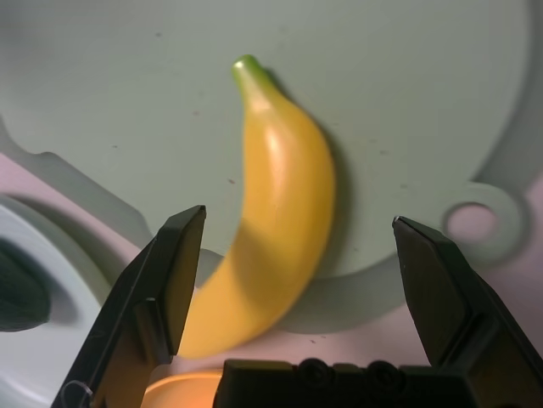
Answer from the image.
the banana at pixel (279, 212) range from camera ... 127 millimeters
pixel (514, 138) distance from viewpoint ... 118 millimeters
pixel (229, 280) distance from lens ... 142 millimeters
farther target (pixel (309, 153), pixel (385, 303)) ... pixel (385, 303)
shallower of pixel (529, 20) and pixel (61, 125) ... pixel (529, 20)
Distance (the banana at pixel (279, 212), pixel (529, 20)) ... 103 millimeters
pixel (217, 239) z-depth ... 173 millimeters
